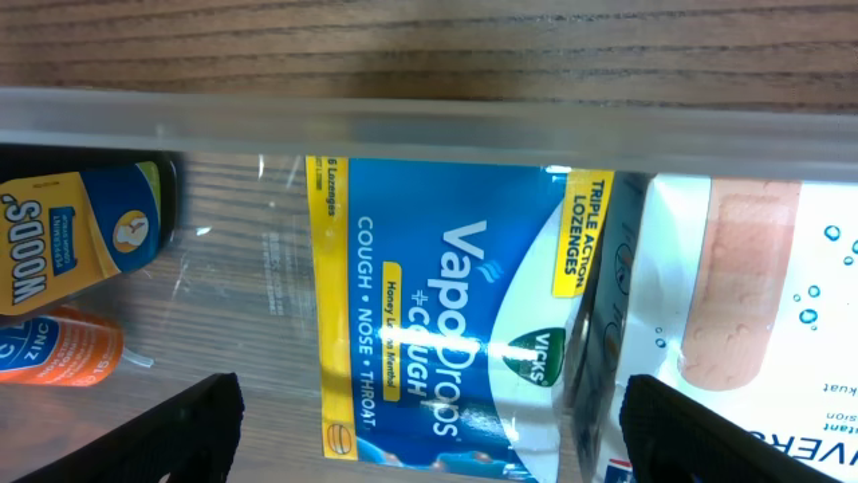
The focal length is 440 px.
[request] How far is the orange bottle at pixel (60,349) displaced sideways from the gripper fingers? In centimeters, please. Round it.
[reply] Lining my fingers up with the orange bottle at pixel (60,349) takes a sideways move of 13 cm to the left.
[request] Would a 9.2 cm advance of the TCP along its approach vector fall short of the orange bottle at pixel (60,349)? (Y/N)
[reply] N
